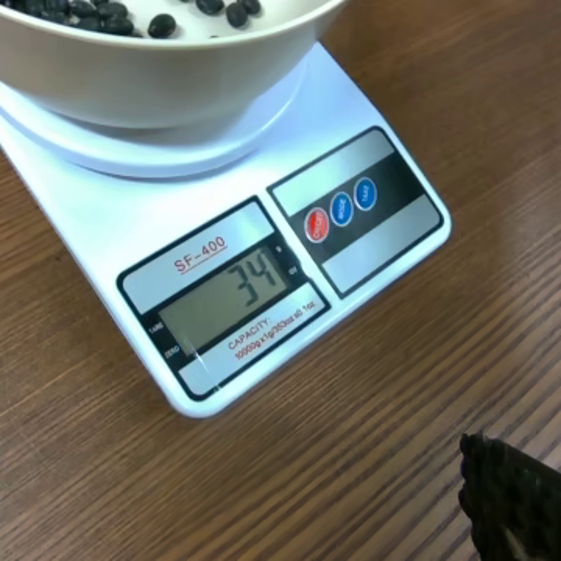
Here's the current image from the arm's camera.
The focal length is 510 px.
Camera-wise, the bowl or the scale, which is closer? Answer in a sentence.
From the camera's viewpoint, the closer of the bowl and the scale is the bowl.

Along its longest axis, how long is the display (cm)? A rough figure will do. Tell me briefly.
Measured end to end, the display is approximately 5cm.

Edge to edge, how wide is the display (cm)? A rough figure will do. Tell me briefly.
In reality, the display is 2cm wide.

